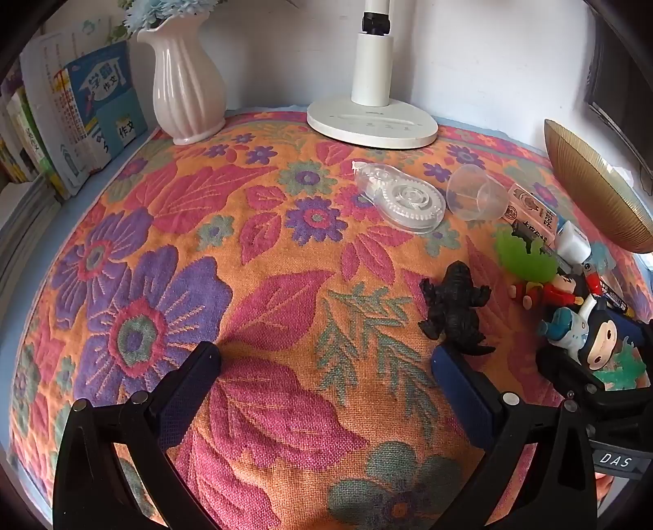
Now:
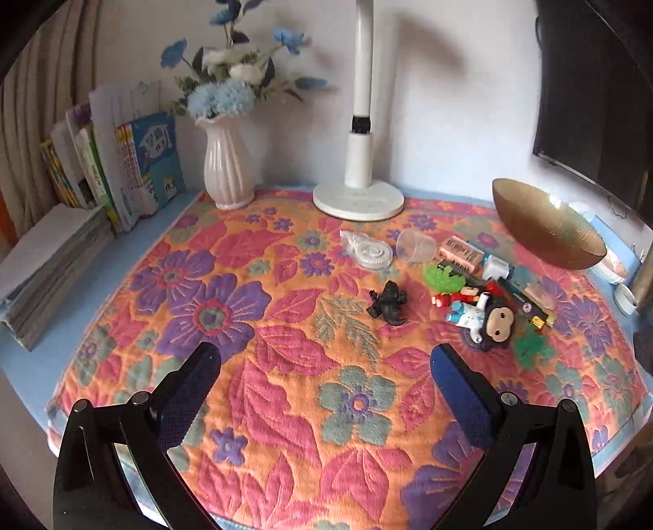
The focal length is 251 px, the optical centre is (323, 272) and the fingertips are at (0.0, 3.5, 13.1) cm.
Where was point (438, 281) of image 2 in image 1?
[522, 261]
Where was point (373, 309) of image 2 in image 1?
[431, 322]
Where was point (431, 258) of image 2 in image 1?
[498, 216]
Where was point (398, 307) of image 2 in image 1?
[474, 318]
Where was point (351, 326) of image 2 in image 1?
[388, 356]
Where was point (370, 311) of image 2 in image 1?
[424, 325]
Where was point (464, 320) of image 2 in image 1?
[567, 340]
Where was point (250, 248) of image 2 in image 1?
[206, 196]
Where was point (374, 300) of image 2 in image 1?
[430, 299]
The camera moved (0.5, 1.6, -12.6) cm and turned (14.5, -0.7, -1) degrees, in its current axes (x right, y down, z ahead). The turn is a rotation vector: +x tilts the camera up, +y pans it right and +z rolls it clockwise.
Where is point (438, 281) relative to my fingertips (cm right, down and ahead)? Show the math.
Match in image 1: (522, 261)
Lens distortion: too large to triangulate
Depth by eye: about 24.6 cm
Right of the camera: about 12.1 cm
Down from the camera: about 0.9 cm
Offset = (right, down, depth) - fingertips = (12.1, 0.9, 24.6) - (0.0, 3.5, 13.1) = (12.1, -2.6, 11.5) cm
Between the fingers? no
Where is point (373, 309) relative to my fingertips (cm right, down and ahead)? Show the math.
Match in image 1: (431, 322)
Lens distortion: small
With the camera's turn undone = (431, 322) rotated by (-14.5, 0.7, 1) degrees = (443, 396)
Shift in y = 396 - 309 = 87 px
Pixels from centre = 396 - 272 = 124 px
Depth = (focal length * move down - pixels from centre * move ahead) / shift = (251 * 1.6 - 124 * (-12.6)) / 87 = (401.6 - (-1562.4)) / 87 = 1964 / 87 = 22.6 cm
Right of the camera = (x - centre x) * depth / focal length = (373 - 323) * 22.6 / 251 = 4.5 cm
Down from the camera = (y - centre y) * depth / focal length = (309 - 272) * 22.6 / 251 = 3.3 cm
Offset = (right, down, depth) - fingertips = (4.5, 3.3, 22.6) - (0.0, 3.5, 13.1) = (4.5, -0.2, 9.5) cm
Between the fingers? no
